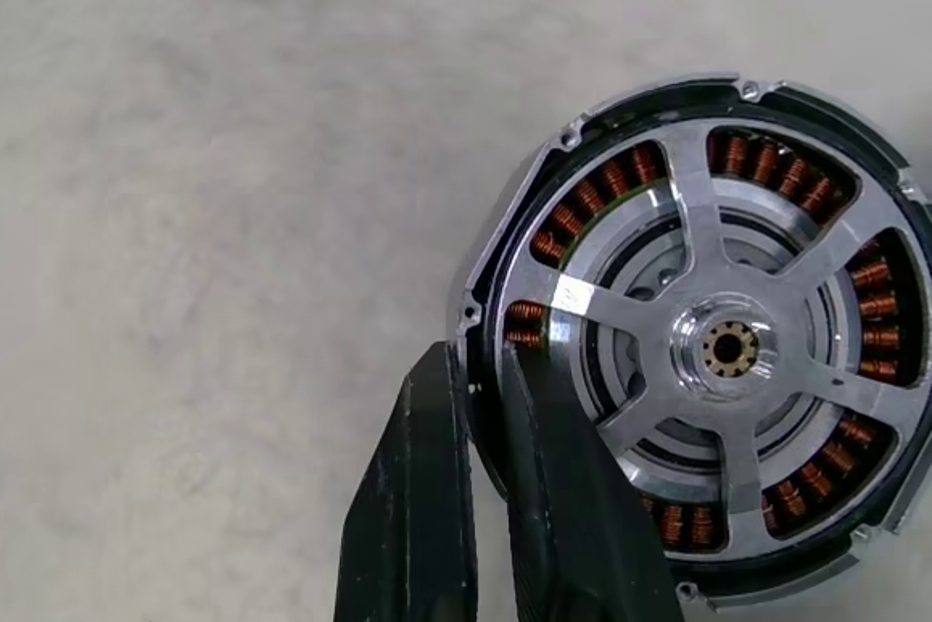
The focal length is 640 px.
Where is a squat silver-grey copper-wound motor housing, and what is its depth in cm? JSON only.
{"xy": [709, 253], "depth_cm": 9.5}
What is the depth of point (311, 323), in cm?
15.6
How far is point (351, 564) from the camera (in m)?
0.06
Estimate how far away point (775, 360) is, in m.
0.10
